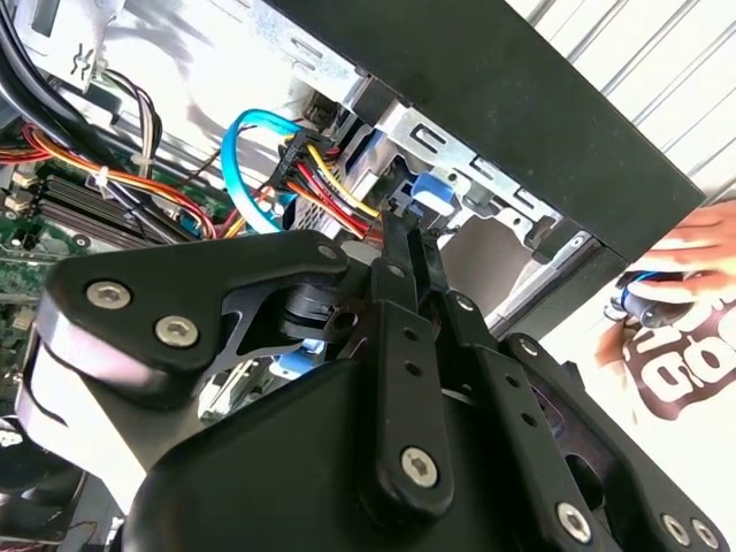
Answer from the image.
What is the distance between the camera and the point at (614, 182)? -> I'd estimate 6.3 inches.
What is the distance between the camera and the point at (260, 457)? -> I'd estimate 2.4 inches.
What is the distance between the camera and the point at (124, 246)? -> I'd estimate 12.9 inches.
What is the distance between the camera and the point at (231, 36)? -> I'd estimate 10.7 inches.
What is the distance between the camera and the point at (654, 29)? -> I'd estimate 11.8 inches.
